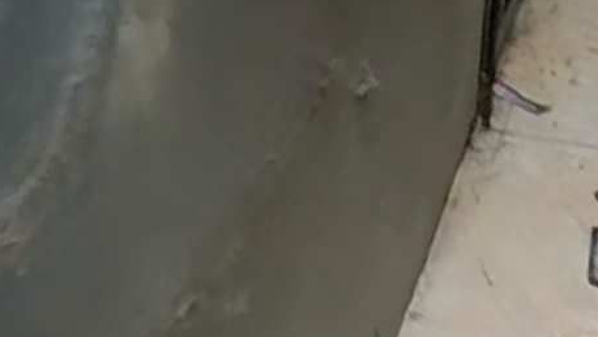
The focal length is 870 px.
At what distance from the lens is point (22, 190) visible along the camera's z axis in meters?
0.240

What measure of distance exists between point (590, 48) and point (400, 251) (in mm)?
676

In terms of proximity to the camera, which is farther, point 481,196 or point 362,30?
point 481,196

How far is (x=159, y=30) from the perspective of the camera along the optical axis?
0.286m

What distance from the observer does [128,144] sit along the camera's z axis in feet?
0.922

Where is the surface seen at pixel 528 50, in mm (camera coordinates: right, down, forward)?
(328, -170, 1228)

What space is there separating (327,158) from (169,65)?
210 mm

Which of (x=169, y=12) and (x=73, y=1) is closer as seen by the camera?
(x=73, y=1)

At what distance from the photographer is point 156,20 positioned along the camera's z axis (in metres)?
0.284

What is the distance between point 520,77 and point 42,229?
1001 mm

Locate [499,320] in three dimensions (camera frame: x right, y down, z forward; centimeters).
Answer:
(19.0, 14.4, 80.1)

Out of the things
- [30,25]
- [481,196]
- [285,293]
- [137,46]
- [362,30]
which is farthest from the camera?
[481,196]

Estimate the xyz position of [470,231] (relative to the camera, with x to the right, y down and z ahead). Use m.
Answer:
(0.179, 0.066, 0.890)

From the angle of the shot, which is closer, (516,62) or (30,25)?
(30,25)

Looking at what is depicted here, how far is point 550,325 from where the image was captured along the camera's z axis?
790 mm

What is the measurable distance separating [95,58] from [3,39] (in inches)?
1.39

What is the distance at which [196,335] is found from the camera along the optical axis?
347 mm

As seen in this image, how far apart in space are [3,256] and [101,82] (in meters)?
0.058

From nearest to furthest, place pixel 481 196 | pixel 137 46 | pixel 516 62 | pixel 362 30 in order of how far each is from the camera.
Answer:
pixel 137 46 → pixel 362 30 → pixel 481 196 → pixel 516 62

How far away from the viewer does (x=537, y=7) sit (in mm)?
1332

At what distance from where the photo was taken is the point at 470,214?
92.2cm

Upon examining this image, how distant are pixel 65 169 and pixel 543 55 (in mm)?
1054

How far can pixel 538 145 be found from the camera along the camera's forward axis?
1043mm
